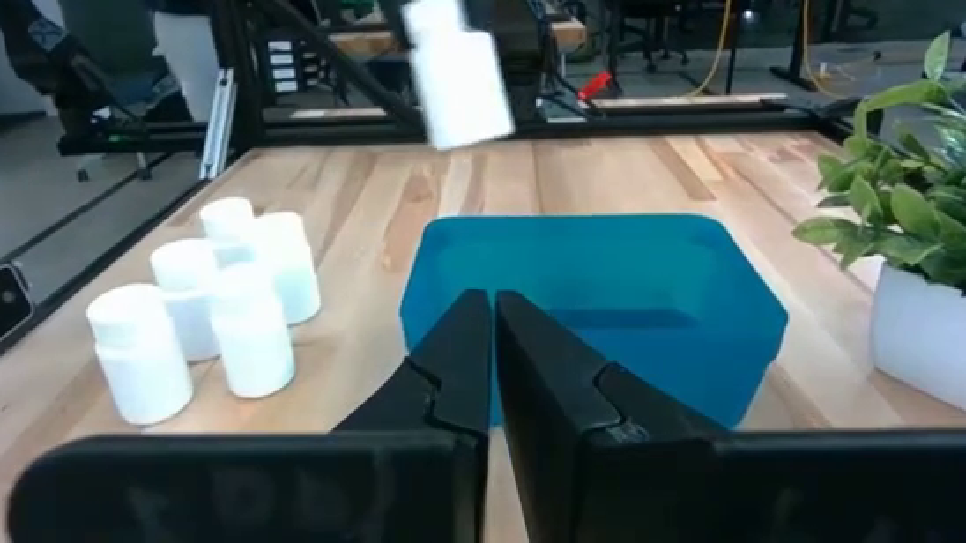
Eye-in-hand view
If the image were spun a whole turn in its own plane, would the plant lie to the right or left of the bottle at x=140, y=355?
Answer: right
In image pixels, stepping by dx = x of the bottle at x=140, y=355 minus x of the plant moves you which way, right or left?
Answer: left
